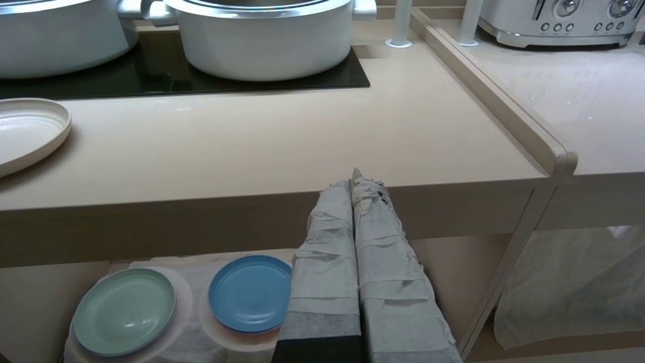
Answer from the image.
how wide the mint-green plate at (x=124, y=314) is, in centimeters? Roughly 20.1 centimeters.
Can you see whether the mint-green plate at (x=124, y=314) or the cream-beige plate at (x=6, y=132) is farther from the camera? Looks like the mint-green plate.
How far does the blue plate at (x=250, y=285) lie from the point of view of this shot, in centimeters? The blue plate at (x=250, y=285) sits about 83.3 centimeters away.
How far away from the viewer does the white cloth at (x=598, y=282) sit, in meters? 0.795 meters or so.
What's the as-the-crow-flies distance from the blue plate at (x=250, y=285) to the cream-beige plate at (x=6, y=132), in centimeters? Roughly 50.8 centimeters in a straight line.
